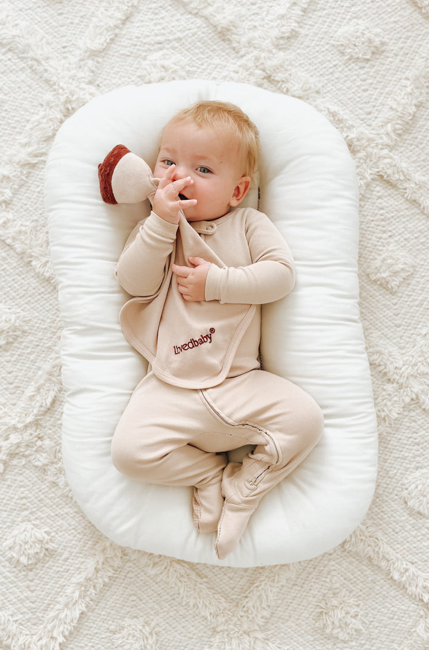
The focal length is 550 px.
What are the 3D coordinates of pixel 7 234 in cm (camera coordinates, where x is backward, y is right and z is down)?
(-128, -48, -21)

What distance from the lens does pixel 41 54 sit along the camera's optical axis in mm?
1309

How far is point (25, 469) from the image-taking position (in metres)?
1.26

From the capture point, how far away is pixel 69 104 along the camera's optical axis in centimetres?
130

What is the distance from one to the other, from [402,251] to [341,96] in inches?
15.8

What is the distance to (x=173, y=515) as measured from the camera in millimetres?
1137

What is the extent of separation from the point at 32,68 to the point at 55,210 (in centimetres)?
40

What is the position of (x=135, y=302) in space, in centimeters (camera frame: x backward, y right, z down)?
(-114, -16, -5)

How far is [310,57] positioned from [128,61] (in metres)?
0.44

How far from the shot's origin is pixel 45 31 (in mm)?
1318

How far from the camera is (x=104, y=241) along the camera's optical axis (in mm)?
1169

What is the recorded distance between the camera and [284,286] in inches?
43.9

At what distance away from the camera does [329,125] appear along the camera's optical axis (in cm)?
121

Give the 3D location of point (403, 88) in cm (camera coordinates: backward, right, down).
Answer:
(-132, 45, -56)

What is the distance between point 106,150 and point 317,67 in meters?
0.56

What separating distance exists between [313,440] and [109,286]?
525mm

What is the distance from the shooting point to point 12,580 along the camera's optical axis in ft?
4.02

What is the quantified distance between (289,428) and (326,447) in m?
0.15
